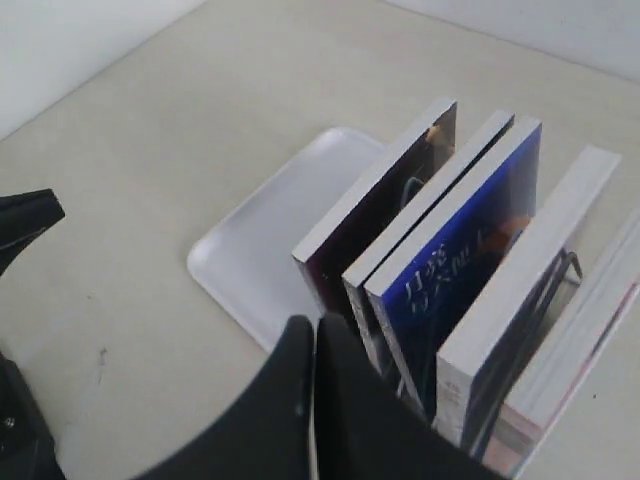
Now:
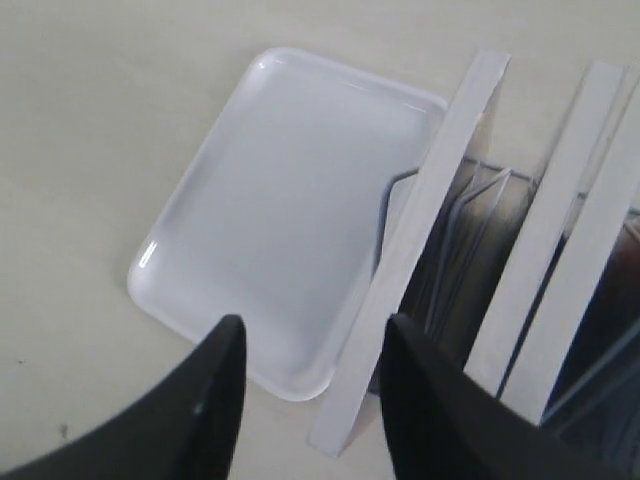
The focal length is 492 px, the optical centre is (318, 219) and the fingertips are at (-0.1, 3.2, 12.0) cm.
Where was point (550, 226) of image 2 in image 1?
[450, 175]
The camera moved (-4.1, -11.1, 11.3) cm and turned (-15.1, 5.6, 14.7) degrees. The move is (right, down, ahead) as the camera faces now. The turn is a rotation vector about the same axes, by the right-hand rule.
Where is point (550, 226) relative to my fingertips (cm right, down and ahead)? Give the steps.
In image 1: (450, 175)
Lens distortion: small
Without the rotation = (450, 175) rotated by (15.1, -5.6, -14.7) degrees = (374, 13)
Shift in y = 13 - 226 = -213 px
Pixels from centre = 13 - 219 = -206 px
Depth = (focal length × move down - pixels from centre × move ahead) / shift = (492 × (-11.1) - (-206) × 11.3) / (-213) = (-5461.2 - (-2327.8)) / (-213) = -3133.4 / (-213) = 14.7 cm
Right of the camera = (x - centre x) × depth / focal length = (550 - 318) × 14.7 / 492 = 6.9 cm
Down from the camera = (y - centre y) × depth / focal length = (226 - 219) × 14.7 / 492 = 0.2 cm
Offset = (right, down, depth) - fingertips = (6.9, 0.2, 14.7) - (-0.1, 3.2, 12.0) = (7.0, -3.0, 2.7) cm
Would the fingertips close on that exact spot? no
